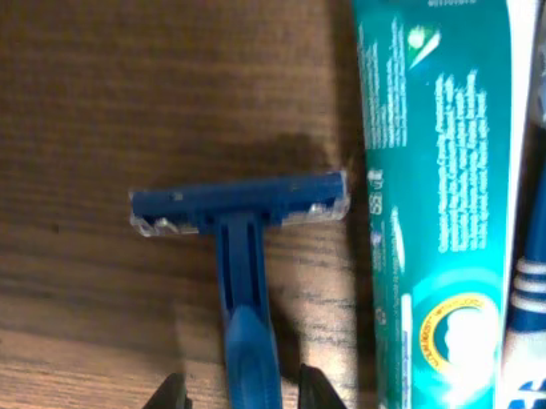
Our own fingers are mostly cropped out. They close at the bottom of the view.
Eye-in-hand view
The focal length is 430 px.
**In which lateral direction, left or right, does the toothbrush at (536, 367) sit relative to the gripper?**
The toothbrush at (536, 367)? right.

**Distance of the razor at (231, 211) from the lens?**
About 8.5 centimeters from the camera.

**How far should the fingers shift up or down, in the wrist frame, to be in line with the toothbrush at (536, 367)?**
That's 1.5 centimeters up, gripper frame.

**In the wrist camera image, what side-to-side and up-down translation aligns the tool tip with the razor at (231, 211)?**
0.1 centimeters to the right and 4.1 centimeters up, then it's aligned.

